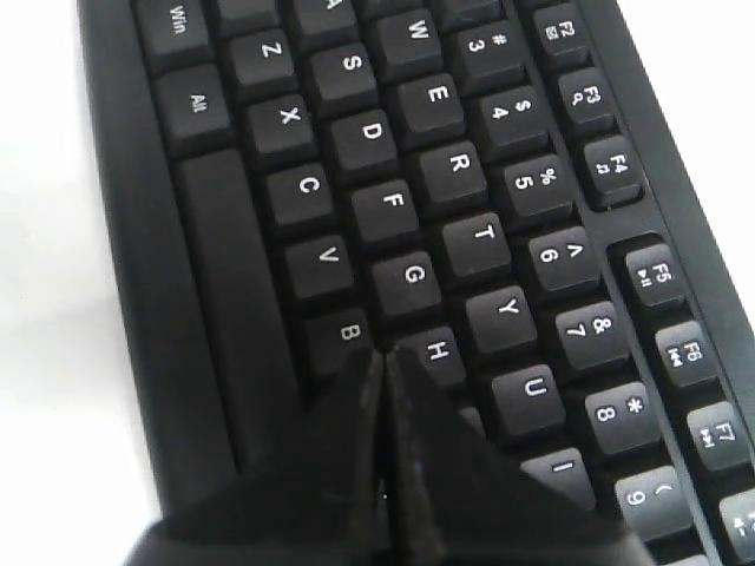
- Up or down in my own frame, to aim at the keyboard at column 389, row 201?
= up
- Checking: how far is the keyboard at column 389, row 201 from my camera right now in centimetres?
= 14.1
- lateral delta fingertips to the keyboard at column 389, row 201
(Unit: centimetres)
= right: 0.2
